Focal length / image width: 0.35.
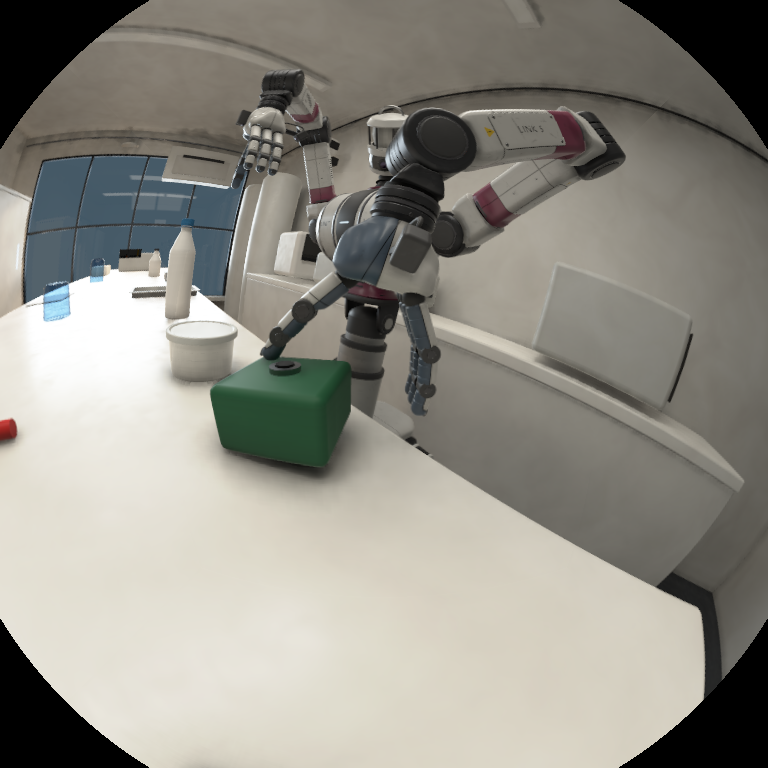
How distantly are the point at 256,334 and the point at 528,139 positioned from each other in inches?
112.10

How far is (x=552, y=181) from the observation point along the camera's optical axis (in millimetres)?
284

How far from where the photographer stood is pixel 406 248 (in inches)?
5.58

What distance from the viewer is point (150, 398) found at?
0.23 meters

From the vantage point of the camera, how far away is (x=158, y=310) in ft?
1.85

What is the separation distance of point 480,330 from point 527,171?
138.5cm

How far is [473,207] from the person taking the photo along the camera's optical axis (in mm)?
413

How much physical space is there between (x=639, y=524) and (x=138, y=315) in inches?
73.40

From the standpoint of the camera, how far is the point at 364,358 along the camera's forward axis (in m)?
0.75

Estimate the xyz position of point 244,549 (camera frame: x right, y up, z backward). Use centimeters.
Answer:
(-8.3, -9.9, -12.6)

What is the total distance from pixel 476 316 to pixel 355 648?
185.6 cm

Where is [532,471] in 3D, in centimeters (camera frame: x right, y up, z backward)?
(62.9, -37.1, -99.0)

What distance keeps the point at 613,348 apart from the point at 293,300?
209.6 centimetres

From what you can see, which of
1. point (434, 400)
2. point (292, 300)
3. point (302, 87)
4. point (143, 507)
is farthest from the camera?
point (292, 300)

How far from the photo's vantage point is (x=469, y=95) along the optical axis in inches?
50.51

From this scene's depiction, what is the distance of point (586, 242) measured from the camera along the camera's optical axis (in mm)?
1142

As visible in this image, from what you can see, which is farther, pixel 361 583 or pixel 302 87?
pixel 302 87

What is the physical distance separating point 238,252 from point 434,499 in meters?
4.15

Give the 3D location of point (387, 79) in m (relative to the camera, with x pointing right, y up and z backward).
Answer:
(0.031, 2.657, -1.276)

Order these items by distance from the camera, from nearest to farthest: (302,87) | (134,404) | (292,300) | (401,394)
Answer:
(134,404)
(302,87)
(401,394)
(292,300)

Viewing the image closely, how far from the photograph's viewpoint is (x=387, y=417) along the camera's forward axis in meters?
1.02

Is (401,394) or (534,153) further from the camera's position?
(401,394)
